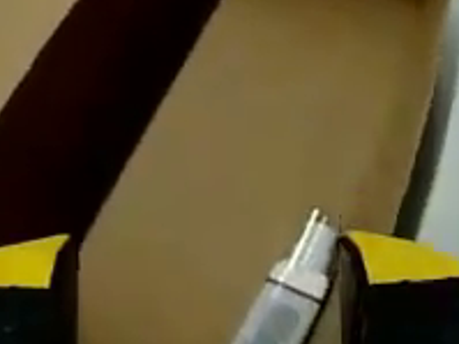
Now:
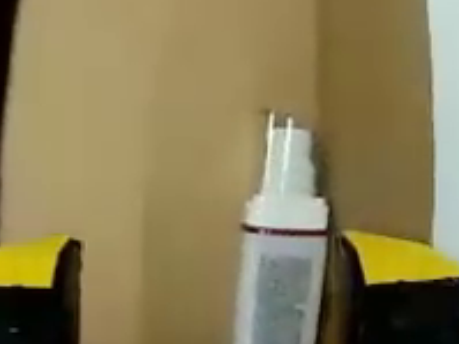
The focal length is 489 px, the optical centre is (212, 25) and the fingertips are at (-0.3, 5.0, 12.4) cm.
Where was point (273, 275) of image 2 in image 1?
[273, 316]
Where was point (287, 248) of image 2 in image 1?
[291, 301]
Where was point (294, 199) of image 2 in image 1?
[309, 272]
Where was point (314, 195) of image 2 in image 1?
[323, 273]
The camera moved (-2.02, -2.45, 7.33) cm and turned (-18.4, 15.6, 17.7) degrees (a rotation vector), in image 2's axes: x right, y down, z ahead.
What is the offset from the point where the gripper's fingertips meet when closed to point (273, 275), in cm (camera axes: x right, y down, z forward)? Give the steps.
Same point in image 1: (273, 316)
Lens distortion: too large to triangulate
Depth by eye ≈ 14.3 cm
Right of the camera ≈ 2.0 cm
Down from the camera ≈ 8.1 cm
From the fingertips = (right, down, depth) − fingertips = (2.0, 8.1, 14.3) − (-0.3, 5.0, 12.4) = (2.3, 3.1, 1.9) cm
Between the fingers? no
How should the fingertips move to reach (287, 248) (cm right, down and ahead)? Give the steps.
Same point in image 1: (291, 301)
Lens distortion: too large to triangulate
Depth by eye ≈ 14.6 cm
Right of the camera ≈ 2.4 cm
Down from the camera ≈ 7.2 cm
From the fingertips = (right, down, depth) − fingertips = (2.4, 7.2, 14.6) − (-0.3, 5.0, 12.4) = (2.7, 2.2, 2.2) cm
Between the fingers? no
